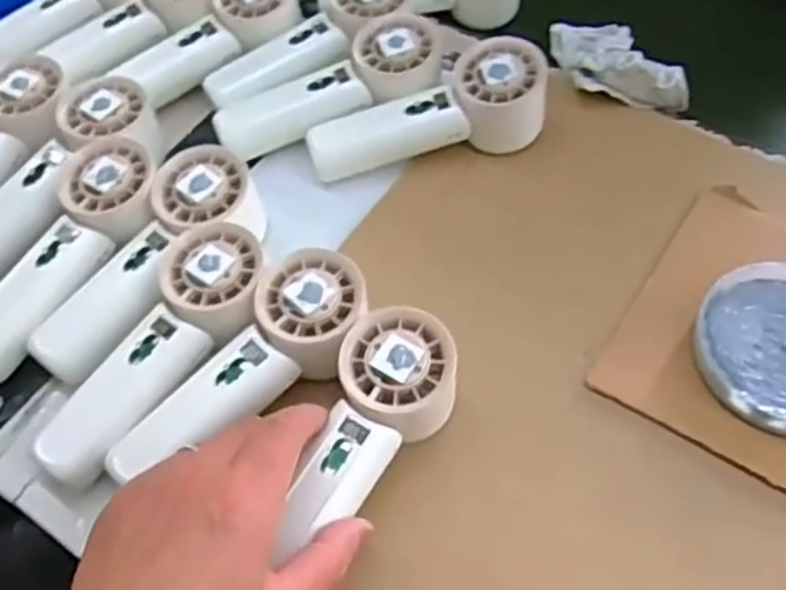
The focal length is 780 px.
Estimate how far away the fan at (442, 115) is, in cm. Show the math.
Edge pixels: (307, 132), (546, 94)
Real size ≈ 15.9 cm
Apparent size = √((546 − 307)² + (132 − 94)²) = 242 px
Depth = focal length × real size ÷ apparent size = 780 × 15.9 ÷ 242 = 51.2 cm
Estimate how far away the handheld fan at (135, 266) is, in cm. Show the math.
Edge pixels: (27, 349), (249, 175)
Real size ≈ 16.4 cm
Apparent size = √((249 − 27)² + (349 − 175)²) = 282 px
Depth = focal length × real size ÷ apparent size = 780 × 16.4 ÷ 282 = 45.4 cm
